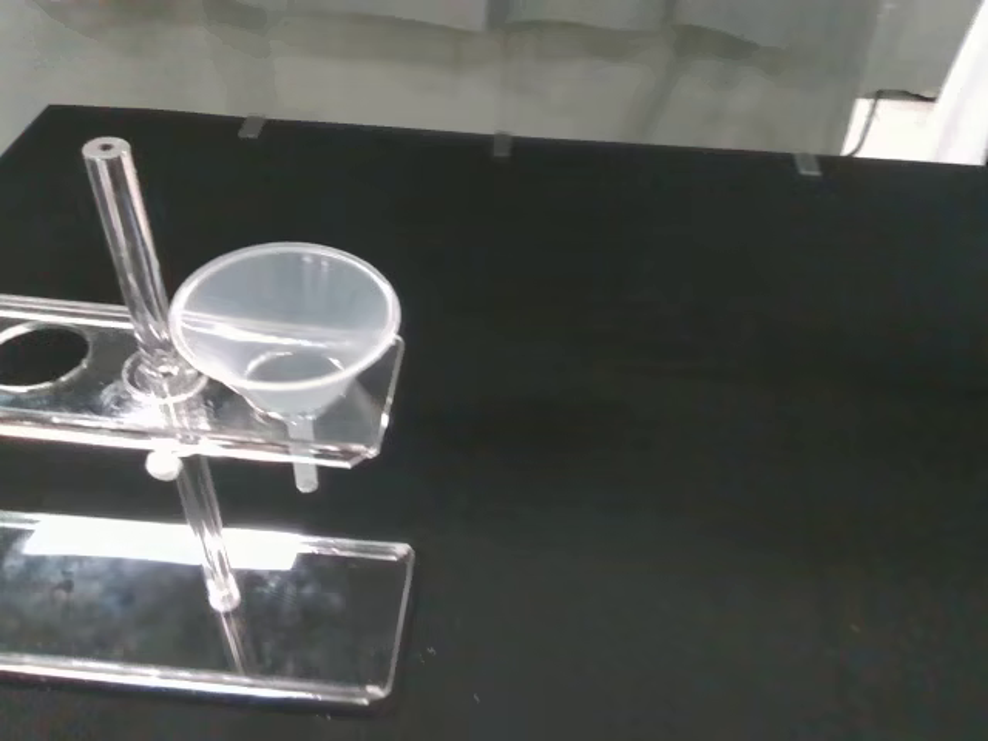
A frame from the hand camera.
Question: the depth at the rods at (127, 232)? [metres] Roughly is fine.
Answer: 0.37 metres

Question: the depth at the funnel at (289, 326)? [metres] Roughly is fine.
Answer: 0.41 metres

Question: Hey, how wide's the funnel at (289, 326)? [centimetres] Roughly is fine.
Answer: 8 centimetres

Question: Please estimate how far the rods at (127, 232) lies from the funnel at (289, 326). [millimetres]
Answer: 76 millimetres

